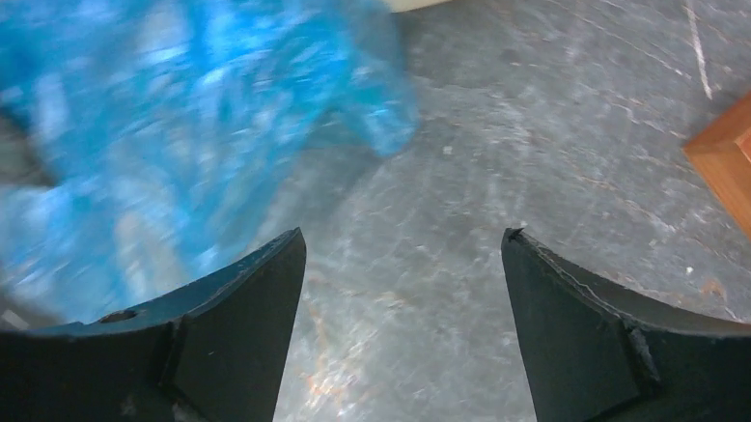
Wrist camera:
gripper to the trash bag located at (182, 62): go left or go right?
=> Hmm, left.
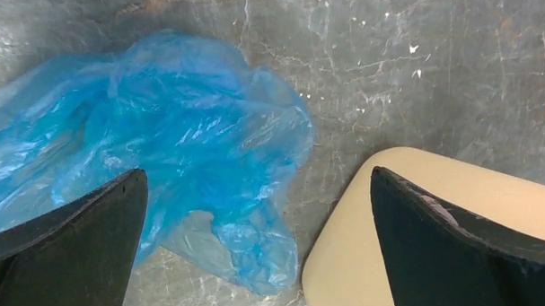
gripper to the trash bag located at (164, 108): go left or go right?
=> Hmm, left.
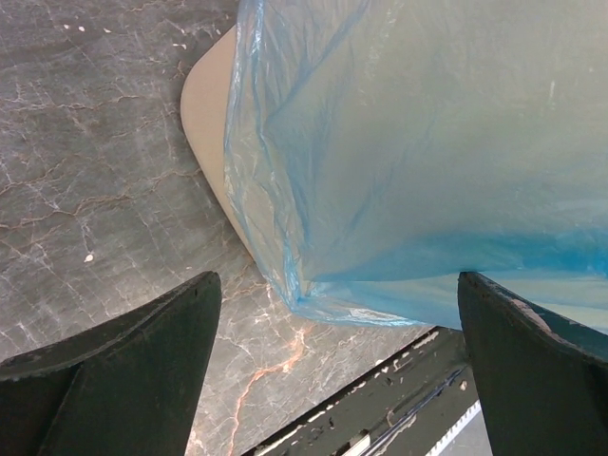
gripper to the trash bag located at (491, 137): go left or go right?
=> Hmm, right.
